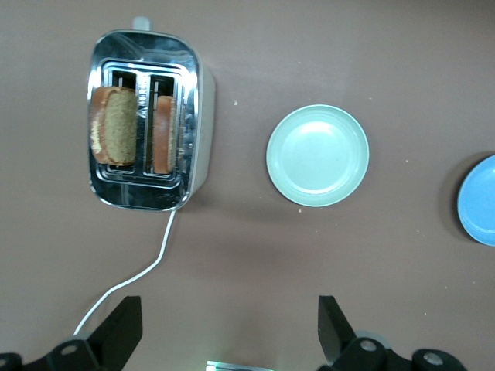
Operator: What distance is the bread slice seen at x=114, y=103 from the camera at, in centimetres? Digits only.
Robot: 38.7
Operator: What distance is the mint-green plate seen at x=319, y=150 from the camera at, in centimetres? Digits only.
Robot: 59.8
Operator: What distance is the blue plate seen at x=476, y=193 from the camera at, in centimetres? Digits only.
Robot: 61.4
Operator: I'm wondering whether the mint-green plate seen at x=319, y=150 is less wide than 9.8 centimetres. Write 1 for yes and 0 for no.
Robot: 0
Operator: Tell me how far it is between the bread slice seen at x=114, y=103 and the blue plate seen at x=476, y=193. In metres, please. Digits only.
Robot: 0.695
